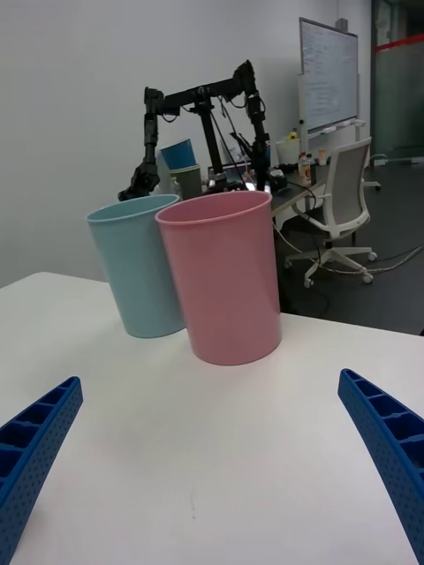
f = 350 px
- the pink bin seen at x=224, y=279 vs the surface at x=35, y=209 nearer camera: The pink bin seen at x=224, y=279.
- distance from the light blue bin seen at x=137, y=265 to the pink bin seen at x=224, y=279: 0.18 metres.
- the light blue bin seen at x=137, y=265 depth value: 0.56 metres.
- distance camera to the surface at x=288, y=268: 2.90 metres.
